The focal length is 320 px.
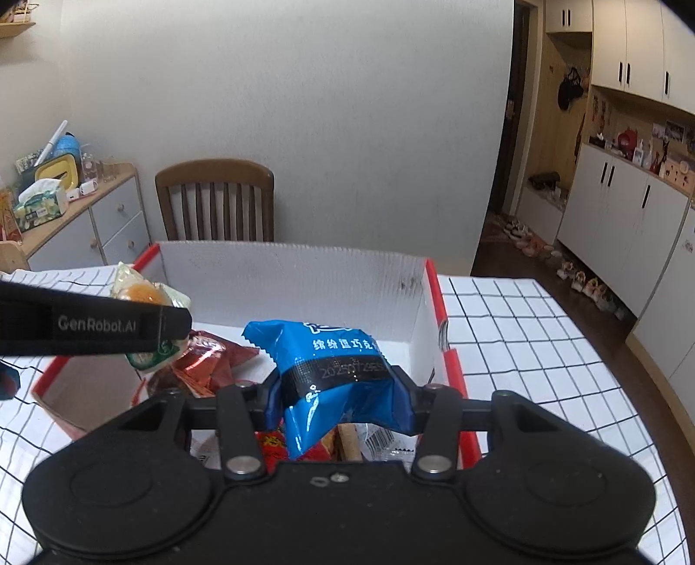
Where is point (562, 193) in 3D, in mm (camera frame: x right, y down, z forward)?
(1695, -789, 1968)

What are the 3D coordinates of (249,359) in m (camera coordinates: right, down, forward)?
(-0.089, 0.062, 0.304)

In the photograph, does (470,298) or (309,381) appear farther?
(470,298)

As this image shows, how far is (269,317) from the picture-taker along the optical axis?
13.06 inches

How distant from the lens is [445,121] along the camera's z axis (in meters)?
0.889

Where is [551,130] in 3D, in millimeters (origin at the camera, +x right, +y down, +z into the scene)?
(1794, -1413, 2056)

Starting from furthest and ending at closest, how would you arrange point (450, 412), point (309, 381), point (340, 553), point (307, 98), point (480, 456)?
1. point (307, 98)
2. point (480, 456)
3. point (309, 381)
4. point (450, 412)
5. point (340, 553)

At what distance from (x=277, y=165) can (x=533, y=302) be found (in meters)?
0.838

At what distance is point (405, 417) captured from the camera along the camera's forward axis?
98mm

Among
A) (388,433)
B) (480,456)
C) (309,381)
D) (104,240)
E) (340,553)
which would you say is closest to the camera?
(340,553)

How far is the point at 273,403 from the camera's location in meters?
0.100

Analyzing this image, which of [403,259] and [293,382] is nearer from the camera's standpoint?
[293,382]

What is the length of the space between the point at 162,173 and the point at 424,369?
3.310 ft

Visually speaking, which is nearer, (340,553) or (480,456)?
(340,553)

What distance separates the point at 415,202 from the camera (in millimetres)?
1056

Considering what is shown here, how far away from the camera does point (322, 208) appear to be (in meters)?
1.050

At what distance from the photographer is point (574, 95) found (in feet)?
5.696

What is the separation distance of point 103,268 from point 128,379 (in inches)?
11.31

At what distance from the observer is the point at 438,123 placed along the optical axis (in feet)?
2.932

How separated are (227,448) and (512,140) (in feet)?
9.955

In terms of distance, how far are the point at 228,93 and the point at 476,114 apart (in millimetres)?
789

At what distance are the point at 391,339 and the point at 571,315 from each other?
71.14 inches

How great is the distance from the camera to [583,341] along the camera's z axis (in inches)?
13.60
